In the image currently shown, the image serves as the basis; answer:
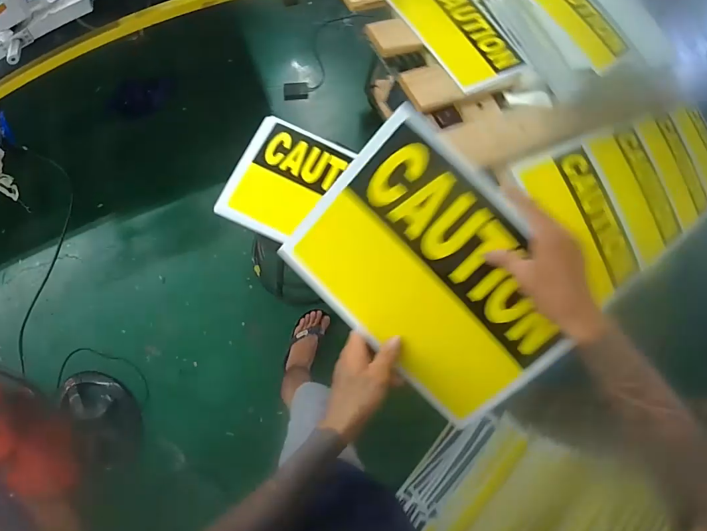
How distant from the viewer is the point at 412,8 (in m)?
0.84

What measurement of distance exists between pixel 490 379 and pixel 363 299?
0.20 metres

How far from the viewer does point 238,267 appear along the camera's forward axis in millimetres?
1486

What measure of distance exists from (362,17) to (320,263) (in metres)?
1.66

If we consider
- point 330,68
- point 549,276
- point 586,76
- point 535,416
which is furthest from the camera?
point 330,68

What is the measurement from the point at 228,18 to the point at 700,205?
2027 millimetres

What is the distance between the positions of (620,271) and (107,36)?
137.6 cm

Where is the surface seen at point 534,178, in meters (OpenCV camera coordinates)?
(0.371, -0.177, 0.765)

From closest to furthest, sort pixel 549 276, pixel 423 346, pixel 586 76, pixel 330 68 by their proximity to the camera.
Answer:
1. pixel 549 276
2. pixel 423 346
3. pixel 586 76
4. pixel 330 68

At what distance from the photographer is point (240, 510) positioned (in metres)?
0.37

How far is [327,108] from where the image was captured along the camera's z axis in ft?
5.42

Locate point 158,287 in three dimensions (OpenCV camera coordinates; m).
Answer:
(-0.740, 0.084, 1.427)

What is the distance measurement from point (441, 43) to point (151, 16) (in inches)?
29.04

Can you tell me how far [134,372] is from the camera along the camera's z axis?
1.36 m

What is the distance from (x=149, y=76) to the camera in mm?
1538

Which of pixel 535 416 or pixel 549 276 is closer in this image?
pixel 549 276

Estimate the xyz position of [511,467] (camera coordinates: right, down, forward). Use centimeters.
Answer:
(39.9, 50.0, 87.5)

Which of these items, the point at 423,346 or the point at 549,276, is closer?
the point at 549,276

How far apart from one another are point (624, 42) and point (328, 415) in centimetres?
117.3

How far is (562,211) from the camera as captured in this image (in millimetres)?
764

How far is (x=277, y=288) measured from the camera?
1.45 meters

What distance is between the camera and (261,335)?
145.8cm
